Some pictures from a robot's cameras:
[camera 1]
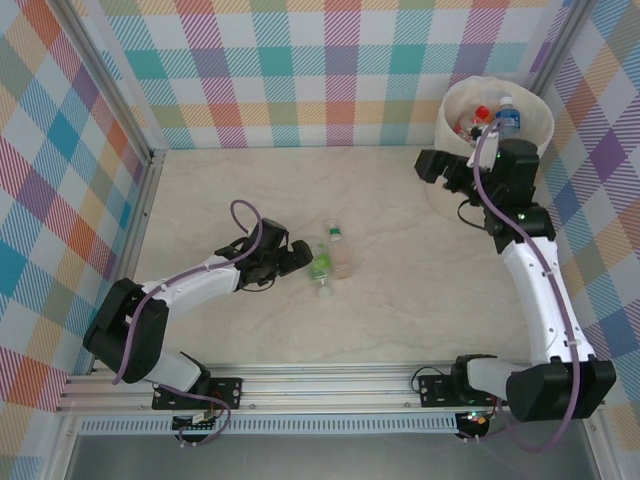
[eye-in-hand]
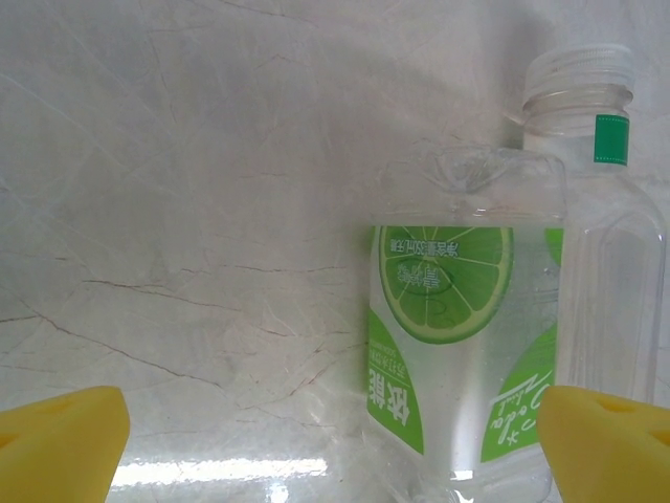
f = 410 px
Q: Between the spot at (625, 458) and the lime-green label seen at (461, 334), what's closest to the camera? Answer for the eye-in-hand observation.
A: the spot at (625, 458)
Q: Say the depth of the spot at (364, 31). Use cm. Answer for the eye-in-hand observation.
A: 16.0 cm
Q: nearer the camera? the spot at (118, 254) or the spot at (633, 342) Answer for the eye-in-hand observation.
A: the spot at (118, 254)
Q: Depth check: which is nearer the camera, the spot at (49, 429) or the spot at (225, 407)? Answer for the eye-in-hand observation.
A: the spot at (49, 429)
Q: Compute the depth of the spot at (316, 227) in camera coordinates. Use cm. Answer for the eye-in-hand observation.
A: 15.6 cm
